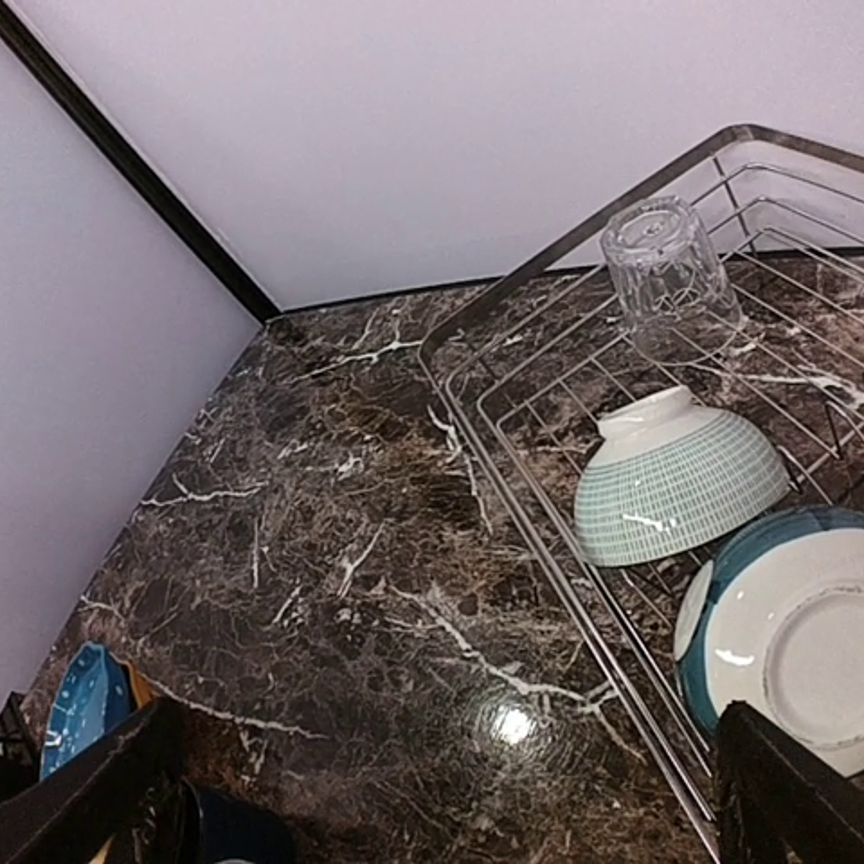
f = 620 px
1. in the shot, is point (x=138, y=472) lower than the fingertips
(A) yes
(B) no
B
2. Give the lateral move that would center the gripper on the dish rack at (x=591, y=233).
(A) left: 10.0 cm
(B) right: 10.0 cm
B
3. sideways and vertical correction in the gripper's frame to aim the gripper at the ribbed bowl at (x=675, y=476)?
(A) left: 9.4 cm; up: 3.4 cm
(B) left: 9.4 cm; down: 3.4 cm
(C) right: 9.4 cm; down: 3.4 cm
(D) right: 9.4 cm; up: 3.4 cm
C
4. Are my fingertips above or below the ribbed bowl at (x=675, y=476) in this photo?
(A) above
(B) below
B
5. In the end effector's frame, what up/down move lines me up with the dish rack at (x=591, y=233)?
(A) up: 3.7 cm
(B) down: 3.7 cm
A
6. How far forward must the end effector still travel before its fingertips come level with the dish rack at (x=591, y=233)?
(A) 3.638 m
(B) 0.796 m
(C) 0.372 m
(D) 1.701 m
C
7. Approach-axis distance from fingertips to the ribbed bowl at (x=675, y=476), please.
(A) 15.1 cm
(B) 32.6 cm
A
